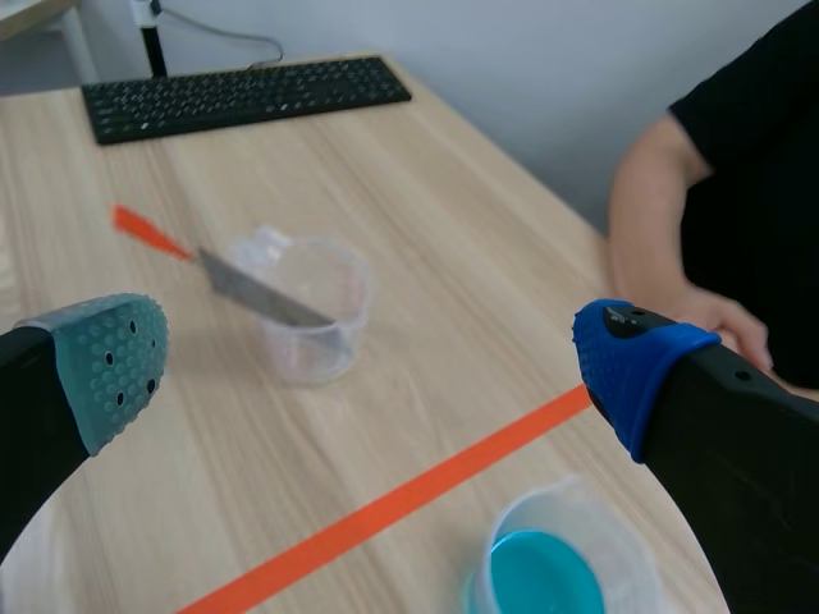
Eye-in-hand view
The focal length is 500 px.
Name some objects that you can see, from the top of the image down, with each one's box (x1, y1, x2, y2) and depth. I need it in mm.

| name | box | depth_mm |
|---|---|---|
| black keyboard | [82, 56, 412, 145] | 597 |
| clear plastic measuring cup | [233, 226, 372, 385] | 415 |
| orange tape strip | [179, 386, 590, 614] | 306 |
| cup with blue liquid | [466, 477, 667, 614] | 316 |

